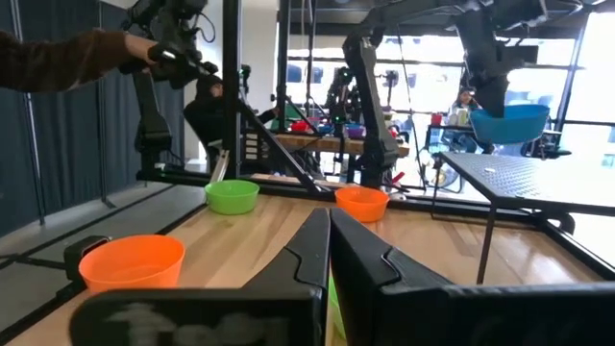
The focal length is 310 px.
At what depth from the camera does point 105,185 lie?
2758 millimetres

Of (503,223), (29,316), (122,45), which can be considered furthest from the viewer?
(503,223)

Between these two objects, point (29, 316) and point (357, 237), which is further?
point (29, 316)

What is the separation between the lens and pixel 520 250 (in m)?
0.565

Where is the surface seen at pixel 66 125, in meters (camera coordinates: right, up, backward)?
(-1.840, 0.347, -2.375)

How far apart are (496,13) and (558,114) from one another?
161.35 inches

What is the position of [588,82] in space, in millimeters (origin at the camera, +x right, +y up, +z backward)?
(3165, 991, -3464)

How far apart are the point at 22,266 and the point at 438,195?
2365 millimetres

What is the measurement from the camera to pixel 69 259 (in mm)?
392

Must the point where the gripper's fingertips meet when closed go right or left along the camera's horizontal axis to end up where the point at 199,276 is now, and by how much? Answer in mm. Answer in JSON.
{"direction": "left", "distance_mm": 162}

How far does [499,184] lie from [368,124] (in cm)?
36.5

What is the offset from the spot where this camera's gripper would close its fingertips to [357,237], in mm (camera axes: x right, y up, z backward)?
(3, 1, 27)

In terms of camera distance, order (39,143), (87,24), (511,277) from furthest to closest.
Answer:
1. (87,24)
2. (39,143)
3. (511,277)

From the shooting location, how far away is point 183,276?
1.436ft

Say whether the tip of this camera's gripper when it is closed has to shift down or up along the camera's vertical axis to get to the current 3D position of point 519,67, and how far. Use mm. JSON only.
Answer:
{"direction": "up", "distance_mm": 195}

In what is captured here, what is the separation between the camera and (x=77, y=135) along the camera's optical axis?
245.9 cm

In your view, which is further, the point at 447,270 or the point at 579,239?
the point at 579,239

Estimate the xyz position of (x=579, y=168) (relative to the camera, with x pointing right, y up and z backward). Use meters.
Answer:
(0.480, 0.003, -0.542)

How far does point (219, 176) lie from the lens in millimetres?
767

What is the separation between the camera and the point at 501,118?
56.0 centimetres

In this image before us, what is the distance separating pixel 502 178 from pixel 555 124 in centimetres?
420.6

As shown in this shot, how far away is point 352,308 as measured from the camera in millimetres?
80

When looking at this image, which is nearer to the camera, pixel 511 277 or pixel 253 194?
pixel 511 277

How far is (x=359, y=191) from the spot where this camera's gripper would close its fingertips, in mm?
640

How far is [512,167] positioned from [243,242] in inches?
19.04

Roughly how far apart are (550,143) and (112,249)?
453.8cm

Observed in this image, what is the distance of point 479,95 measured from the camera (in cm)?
57.0
